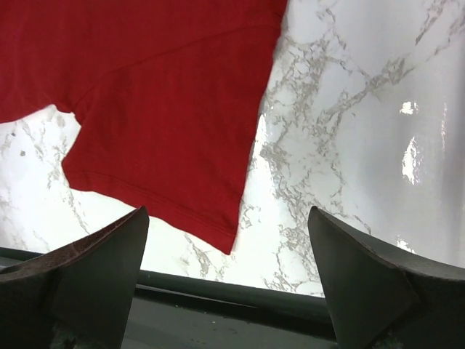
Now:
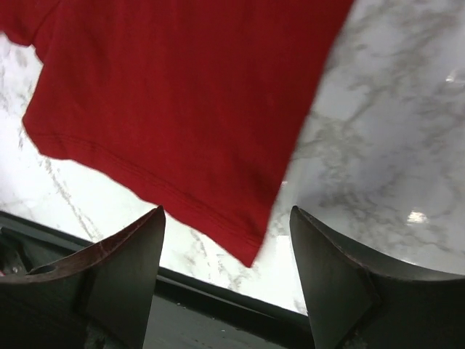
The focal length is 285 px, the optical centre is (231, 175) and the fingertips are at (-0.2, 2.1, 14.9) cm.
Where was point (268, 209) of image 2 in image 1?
[237, 207]
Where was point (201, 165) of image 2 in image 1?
[190, 182]
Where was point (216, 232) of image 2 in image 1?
[203, 231]
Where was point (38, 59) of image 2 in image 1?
[76, 121]
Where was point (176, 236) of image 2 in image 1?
[174, 243]
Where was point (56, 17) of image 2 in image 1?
[94, 93]
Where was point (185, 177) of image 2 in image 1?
[180, 192]
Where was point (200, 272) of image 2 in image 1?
[193, 270]
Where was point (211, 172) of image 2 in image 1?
[197, 186]
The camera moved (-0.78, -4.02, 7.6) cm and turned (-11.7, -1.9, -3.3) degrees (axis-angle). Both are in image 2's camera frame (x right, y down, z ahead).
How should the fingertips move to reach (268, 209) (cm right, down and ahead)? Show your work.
Same point in image 1: (237, 207)
Lens distortion: small
Without the rotation = (237, 207) rotated by (11.7, 1.9, 3.3) degrees = (246, 149)
Shift in y = 149 - 209 = -60 px
Pixels from centre = 149 - 175 = -26 px
Depth = (focal length * move down - pixels from centre * move ahead) / shift = (285 * (-4.02) - (-26) * 7.6) / (-60) = (-1145.7 - (-197.6)) / (-60) = -948.1 / (-60) = 15.8 cm
Right of the camera = (x - centre x) * depth / focal length = (268 - 231) * 15.8 / 285 = 2.1 cm
Down from the camera = (y - centre y) * depth / focal length = (209 - 175) * 15.8 / 285 = 1.9 cm
From the fingertips = (right, down, depth) - fingertips = (2.1, 1.9, 15.8) - (-0.2, 2.1, 14.9) = (2.3, -0.2, 0.9) cm
If I closed now, would that point be between the fingertips? maybe
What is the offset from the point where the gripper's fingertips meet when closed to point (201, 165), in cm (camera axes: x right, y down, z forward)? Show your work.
Same point in image 1: (190, 182)
Lens distortion: small
Without the rotation = (190, 182) rotated by (11.7, 1.9, 3.3) degrees = (200, 121)
Shift in y = 121 - 165 = -44 px
Pixels from centre = 121 - 175 = -54 px
Depth = (focal length * move down - pixels from centre * move ahead) / shift = (285 * (-4.02) - (-54) * 7.6) / (-44) = (-1145.7 - (-410.4)) / (-44) = -735.3 / (-44) = 16.7 cm
Right of the camera = (x - centre x) * depth / focal length = (201 - 231) * 16.7 / 285 = -1.8 cm
Down from the camera = (y - centre y) * depth / focal length = (165 - 175) * 16.7 / 285 = -0.6 cm
From the fingertips = (right, down, depth) - fingertips = (-1.8, -0.6, 16.7) - (-0.2, 2.1, 14.9) = (-1.6, -2.7, 1.8) cm
If I closed now, would that point be between the fingertips? no
